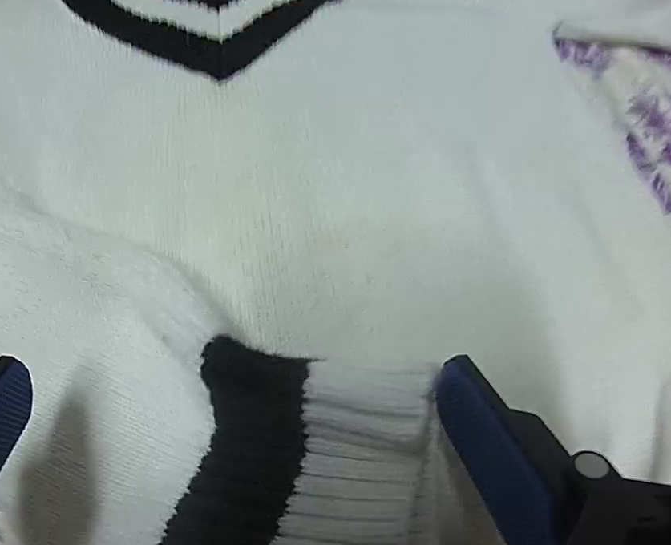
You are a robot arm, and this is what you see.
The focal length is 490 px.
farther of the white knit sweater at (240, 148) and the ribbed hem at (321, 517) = The white knit sweater.
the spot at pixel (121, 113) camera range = 7.6 inches.
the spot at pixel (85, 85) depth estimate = 7.9 inches.
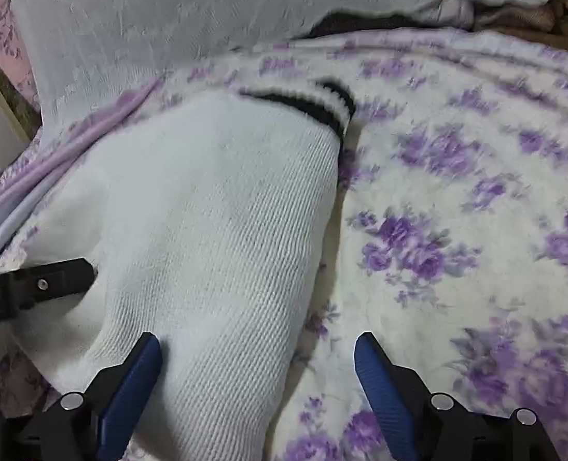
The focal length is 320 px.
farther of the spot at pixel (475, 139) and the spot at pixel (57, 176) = The spot at pixel (57, 176).
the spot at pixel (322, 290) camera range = 5.7 inches.
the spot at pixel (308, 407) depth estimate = 4.2 inches.
